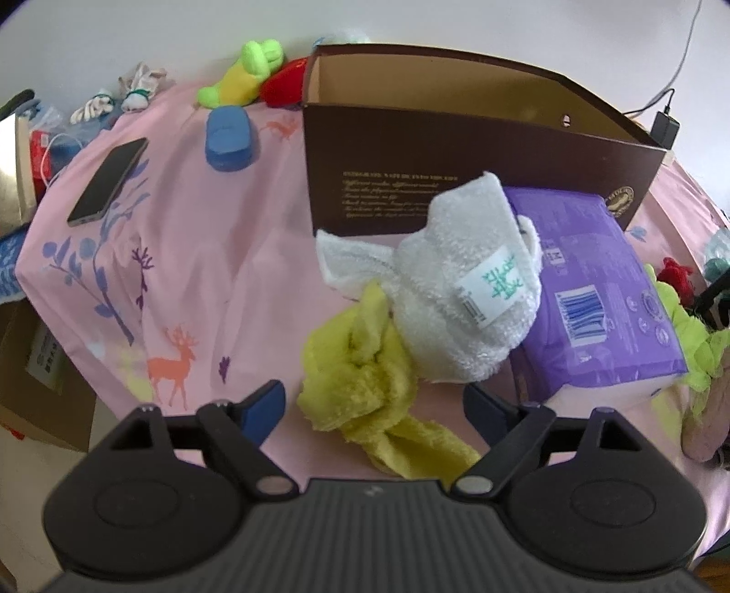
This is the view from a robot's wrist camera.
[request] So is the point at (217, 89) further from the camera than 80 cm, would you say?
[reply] No
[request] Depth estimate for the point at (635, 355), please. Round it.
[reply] 13 cm
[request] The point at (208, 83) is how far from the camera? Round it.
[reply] 53 cm
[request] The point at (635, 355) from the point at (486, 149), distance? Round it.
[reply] 15 cm
